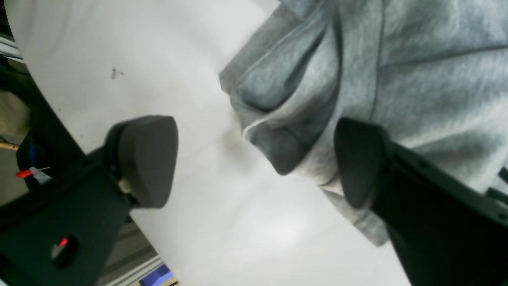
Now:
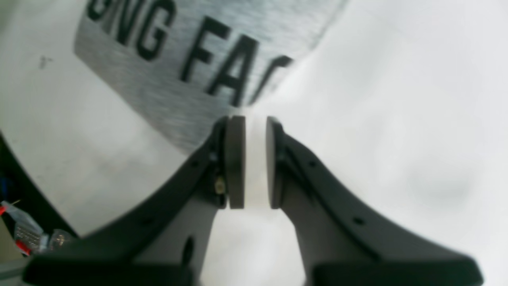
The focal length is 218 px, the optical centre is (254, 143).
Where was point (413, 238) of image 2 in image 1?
on the gripper
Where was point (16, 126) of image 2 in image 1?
[84, 123]
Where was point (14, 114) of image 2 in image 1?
[84, 112]
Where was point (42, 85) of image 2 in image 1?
[112, 92]
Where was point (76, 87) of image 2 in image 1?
[142, 100]
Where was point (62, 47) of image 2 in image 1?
[133, 62]
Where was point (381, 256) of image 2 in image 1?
on the gripper
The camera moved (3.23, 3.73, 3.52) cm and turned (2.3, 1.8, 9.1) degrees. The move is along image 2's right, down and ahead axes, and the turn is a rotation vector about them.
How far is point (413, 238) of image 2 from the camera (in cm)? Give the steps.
In image 1: it moves with the camera, so can't triangulate
Depth ≈ 5.1 cm
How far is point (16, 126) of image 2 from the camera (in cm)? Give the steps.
In image 1: (84, 123)
Lens distortion: too large to triangulate
Depth ≈ 22.3 cm
